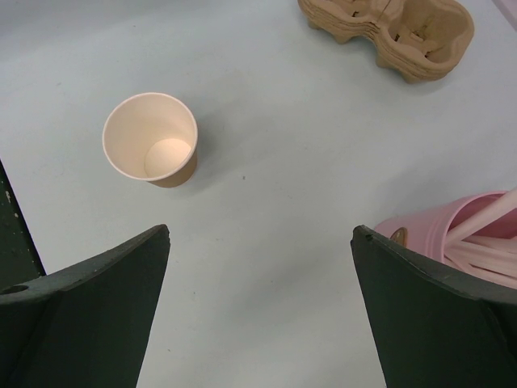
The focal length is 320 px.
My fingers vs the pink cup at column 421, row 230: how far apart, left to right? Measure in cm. 13.1 centimeters right or so.
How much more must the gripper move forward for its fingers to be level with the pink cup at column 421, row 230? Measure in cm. 5.8 centimeters from the fingertips.
